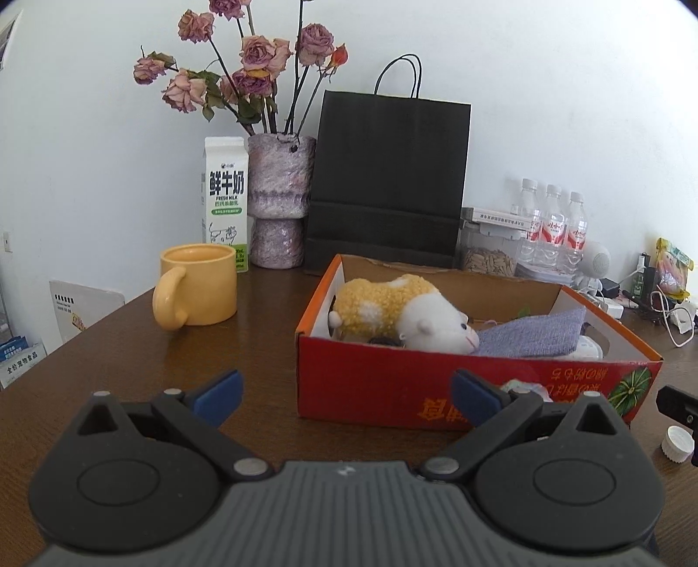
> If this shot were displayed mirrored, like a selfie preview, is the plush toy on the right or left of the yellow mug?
left
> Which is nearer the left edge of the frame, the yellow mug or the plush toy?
the yellow mug
